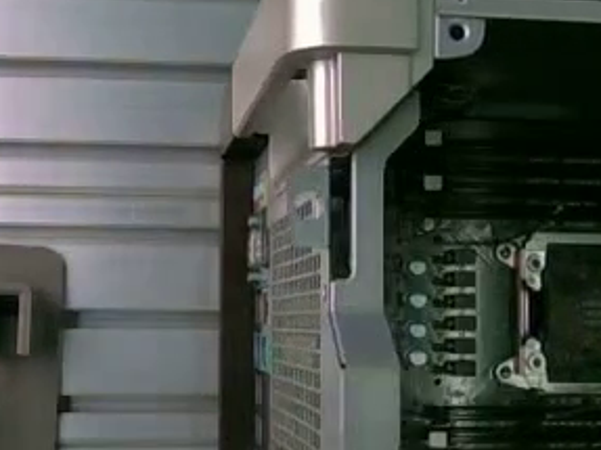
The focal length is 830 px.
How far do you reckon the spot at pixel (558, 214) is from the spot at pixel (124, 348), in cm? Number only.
21.4
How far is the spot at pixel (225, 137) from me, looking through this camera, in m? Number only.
0.377
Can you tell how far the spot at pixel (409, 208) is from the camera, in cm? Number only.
39.8
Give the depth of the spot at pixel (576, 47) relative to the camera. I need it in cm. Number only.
28.1
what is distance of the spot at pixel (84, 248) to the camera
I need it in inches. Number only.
15.1
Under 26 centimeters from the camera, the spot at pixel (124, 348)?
No.
